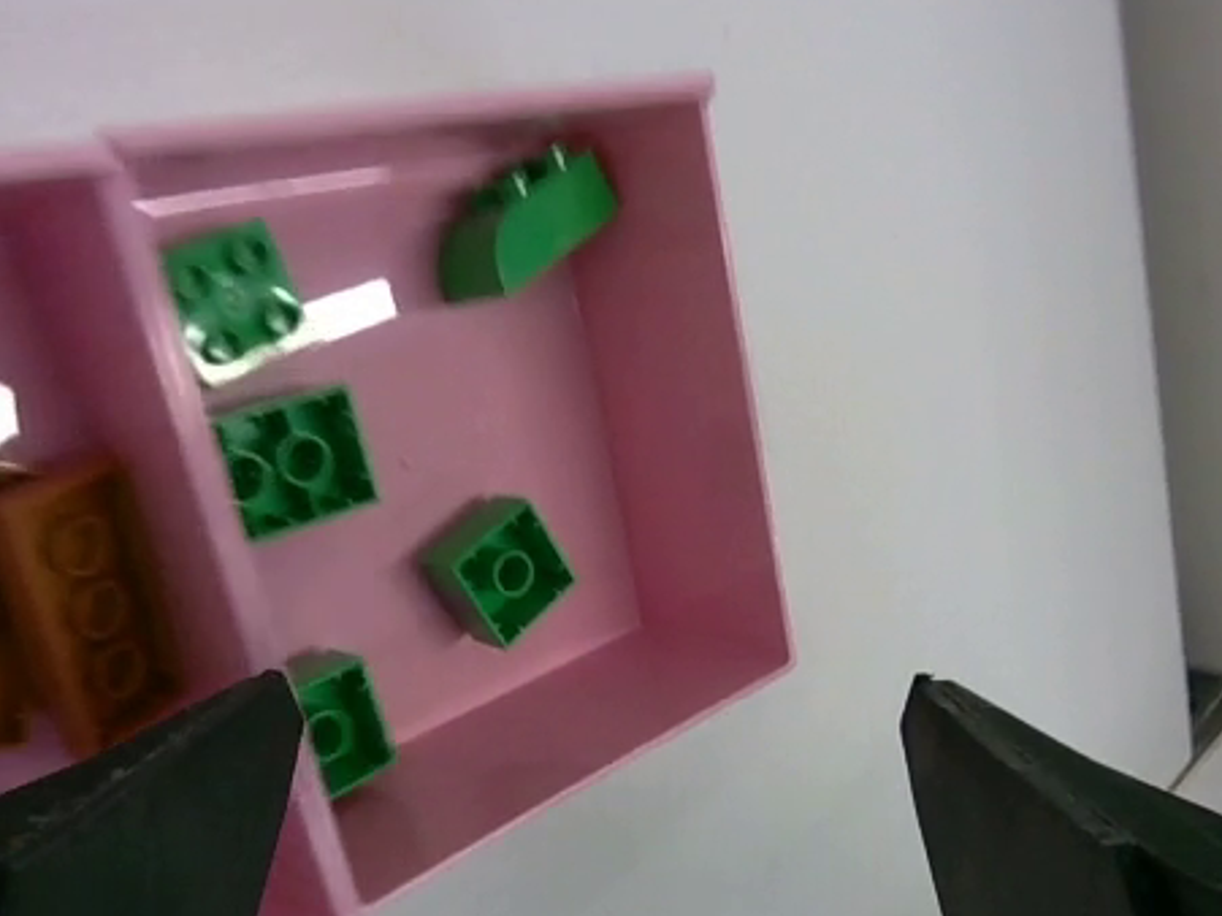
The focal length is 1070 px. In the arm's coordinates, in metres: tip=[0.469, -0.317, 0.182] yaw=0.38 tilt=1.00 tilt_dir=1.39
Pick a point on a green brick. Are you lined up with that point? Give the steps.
Green brick: at (499, 570)
Where the gripper would land if lowered straight down: (210, 609)
Offset right in the picture ≈ 0.078 m
Offset up in the picture ≈ 0.007 m
Picture right, in the arm's axes = (cos(yaw), sin(yaw)) = (cos(0.38), sin(0.38)) = (0.929, 0.371)
Picture up, in the arm's axes = (-sin(yaw), cos(yaw)) = (-0.371, 0.929)
Move = offset right · picture right + offset up · picture up = 0.078 · (0.929, 0.371) + 0.007 · (-0.371, 0.929) = (0.070, 0.035) m
New position = tip + move = (0.469, -0.317) + (0.070, 0.035) = (0.539, -0.282) m
Distance to move = √(0.070² + 0.035²) = 0.078 m
Lined up (within 0.02 m)? 0.078 ≥ 0.02, so no
